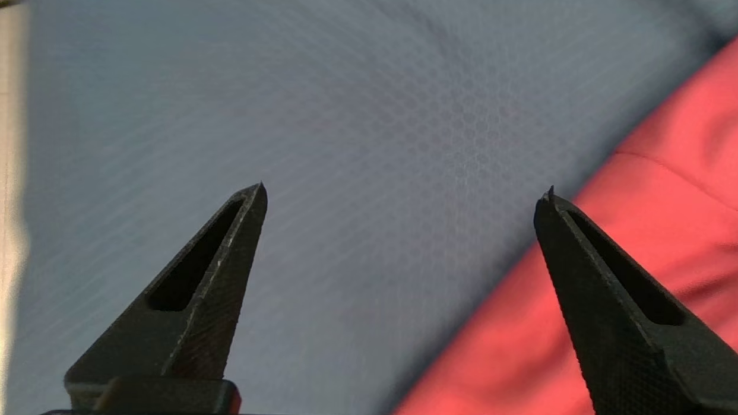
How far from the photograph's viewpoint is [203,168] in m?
0.213

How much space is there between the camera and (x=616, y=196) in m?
0.212

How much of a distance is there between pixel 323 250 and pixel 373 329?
0.180 feet

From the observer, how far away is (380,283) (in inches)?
8.81

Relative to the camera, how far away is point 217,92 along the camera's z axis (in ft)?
0.690

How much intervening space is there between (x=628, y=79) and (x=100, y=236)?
311mm

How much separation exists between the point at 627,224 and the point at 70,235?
30.9cm

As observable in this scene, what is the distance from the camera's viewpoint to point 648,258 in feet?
0.710

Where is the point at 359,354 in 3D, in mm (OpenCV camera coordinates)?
(-5, 86, 224)

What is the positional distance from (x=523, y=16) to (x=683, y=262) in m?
0.168

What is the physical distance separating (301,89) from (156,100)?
7.9 cm

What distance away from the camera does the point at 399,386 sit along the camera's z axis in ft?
0.741

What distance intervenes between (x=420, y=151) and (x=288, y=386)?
0.154m

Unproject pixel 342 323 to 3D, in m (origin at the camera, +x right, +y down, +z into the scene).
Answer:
(-0.015, 0.068, 0.223)

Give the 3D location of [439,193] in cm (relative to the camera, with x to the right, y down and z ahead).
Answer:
(4.0, -0.8, 22.2)

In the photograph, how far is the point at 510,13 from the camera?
21.6cm

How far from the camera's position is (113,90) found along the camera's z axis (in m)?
0.210

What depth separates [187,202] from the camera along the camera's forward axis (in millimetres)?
214
